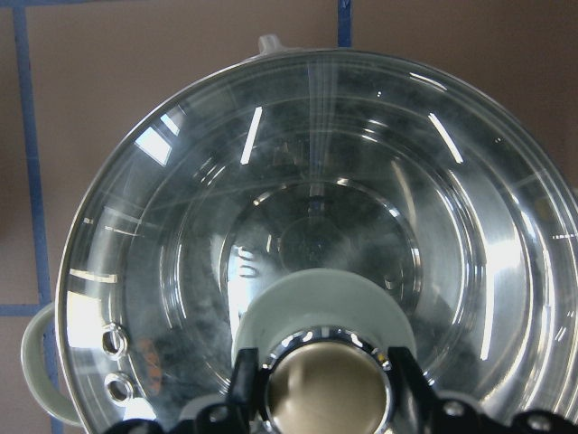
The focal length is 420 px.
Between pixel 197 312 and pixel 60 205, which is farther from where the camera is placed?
pixel 60 205

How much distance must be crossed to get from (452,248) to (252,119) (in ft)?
0.484

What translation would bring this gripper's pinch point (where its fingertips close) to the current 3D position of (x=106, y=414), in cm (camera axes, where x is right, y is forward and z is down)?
(-9.9, 3.5, 3.4)

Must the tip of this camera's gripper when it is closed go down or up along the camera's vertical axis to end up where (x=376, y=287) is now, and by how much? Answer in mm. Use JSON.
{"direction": "up", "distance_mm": 31}

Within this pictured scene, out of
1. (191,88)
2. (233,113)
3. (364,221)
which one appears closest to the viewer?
(191,88)

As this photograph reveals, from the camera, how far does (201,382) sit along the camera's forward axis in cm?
23.9

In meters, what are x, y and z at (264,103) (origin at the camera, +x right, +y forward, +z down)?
(-0.015, 0.205, -0.054)

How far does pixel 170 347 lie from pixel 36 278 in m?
0.169

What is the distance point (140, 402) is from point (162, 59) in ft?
0.763

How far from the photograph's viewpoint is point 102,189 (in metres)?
0.186

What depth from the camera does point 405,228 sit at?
275 millimetres

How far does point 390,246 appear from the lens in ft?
0.917

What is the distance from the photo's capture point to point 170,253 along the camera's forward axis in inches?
9.62

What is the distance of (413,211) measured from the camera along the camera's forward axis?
26.8 cm

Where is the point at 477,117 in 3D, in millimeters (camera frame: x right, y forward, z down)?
(82, 186, -43)

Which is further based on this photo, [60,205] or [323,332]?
[60,205]

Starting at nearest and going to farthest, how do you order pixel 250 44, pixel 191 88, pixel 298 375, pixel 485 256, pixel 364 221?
1. pixel 298 375
2. pixel 191 88
3. pixel 485 256
4. pixel 364 221
5. pixel 250 44

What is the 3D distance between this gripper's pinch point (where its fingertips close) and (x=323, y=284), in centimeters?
3.3

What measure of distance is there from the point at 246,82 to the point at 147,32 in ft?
0.540

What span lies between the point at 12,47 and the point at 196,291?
9.28 inches

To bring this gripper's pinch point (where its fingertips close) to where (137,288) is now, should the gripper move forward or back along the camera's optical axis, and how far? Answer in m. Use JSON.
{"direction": "forward", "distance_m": 0.059}

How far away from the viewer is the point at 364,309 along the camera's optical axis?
6.26 inches

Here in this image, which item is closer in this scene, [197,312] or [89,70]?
[197,312]

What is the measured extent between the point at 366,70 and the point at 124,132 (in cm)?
20.6

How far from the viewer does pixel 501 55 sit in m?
0.298

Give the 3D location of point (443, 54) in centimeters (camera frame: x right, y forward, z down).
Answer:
(10.7, 30.0, -11.5)

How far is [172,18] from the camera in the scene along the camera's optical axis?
305 millimetres
